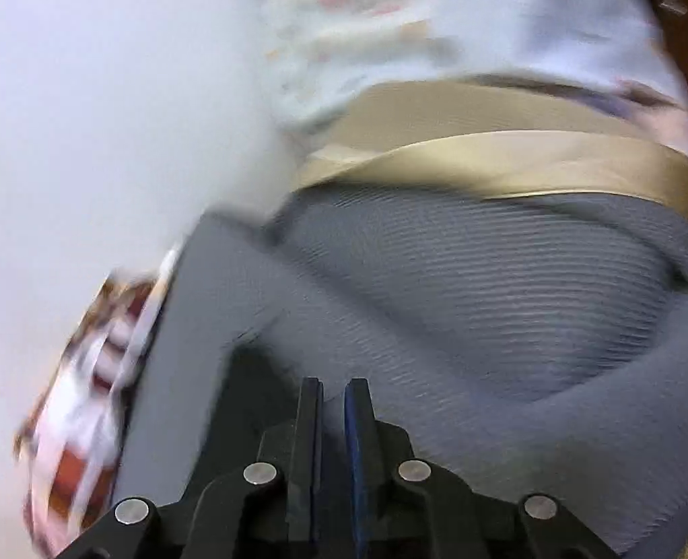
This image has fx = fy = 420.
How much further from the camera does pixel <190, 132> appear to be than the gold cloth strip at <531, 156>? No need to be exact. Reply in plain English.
By about 0.40 meters.

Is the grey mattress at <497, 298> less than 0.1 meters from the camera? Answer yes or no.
No.

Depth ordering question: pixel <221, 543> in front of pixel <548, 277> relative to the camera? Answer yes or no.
Yes.

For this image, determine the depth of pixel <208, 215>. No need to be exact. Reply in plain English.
Looks like 0.55 meters.

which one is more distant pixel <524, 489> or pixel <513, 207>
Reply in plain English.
pixel <513, 207>

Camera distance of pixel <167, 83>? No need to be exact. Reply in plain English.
It's roughly 0.58 meters from the lens.

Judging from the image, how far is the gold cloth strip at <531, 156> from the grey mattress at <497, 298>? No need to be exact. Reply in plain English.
Roughly 0.09 meters in a straight line.

